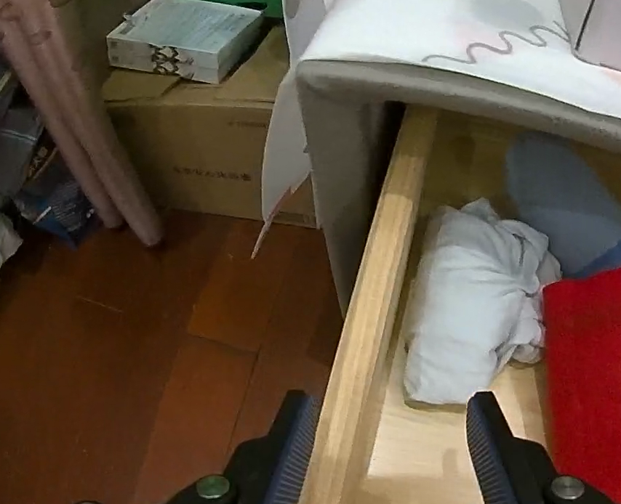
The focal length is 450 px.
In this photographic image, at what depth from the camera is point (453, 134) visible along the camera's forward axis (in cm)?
29.4

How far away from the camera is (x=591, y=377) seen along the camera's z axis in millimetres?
170

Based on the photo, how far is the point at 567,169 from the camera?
0.722ft

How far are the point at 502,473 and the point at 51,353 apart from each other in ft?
2.374

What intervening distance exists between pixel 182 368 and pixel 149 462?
138mm

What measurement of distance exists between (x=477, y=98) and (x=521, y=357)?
0.139 meters

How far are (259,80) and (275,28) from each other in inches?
5.30

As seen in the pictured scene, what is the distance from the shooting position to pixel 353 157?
19.8cm

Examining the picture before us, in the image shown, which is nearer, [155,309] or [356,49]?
[356,49]

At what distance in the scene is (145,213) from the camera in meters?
0.599

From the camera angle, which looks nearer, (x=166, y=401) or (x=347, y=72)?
(x=347, y=72)

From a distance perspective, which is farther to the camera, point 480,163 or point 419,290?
point 480,163

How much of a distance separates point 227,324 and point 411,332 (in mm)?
433

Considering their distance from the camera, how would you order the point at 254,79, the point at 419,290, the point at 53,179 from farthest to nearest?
the point at 53,179 → the point at 254,79 → the point at 419,290

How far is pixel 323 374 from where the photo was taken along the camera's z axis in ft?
1.804

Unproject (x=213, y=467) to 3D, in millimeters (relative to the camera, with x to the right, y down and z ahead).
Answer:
(-131, 266, 508)

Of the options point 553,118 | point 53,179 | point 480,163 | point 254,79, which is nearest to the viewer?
point 553,118

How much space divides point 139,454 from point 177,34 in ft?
1.795

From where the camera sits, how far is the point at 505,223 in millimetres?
221

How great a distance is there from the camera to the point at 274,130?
204 millimetres

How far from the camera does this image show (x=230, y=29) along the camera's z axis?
0.522 m

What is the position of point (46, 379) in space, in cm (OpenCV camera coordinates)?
(-43.0, 18.9, 60.0)

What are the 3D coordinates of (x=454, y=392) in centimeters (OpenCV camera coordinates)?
(6.7, 6.7, 19.5)
